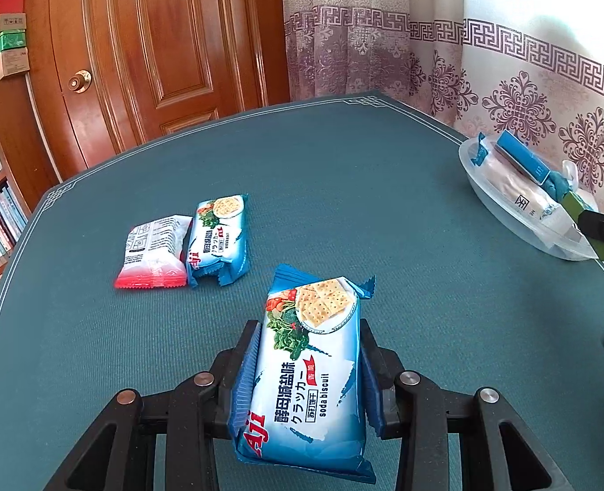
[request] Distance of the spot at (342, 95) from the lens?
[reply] 527 mm
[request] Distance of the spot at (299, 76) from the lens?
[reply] 559 mm
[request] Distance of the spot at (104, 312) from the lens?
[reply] 178 mm
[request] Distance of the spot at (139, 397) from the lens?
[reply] 65 mm
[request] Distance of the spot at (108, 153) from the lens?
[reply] 683 mm
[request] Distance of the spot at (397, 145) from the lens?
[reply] 342 mm
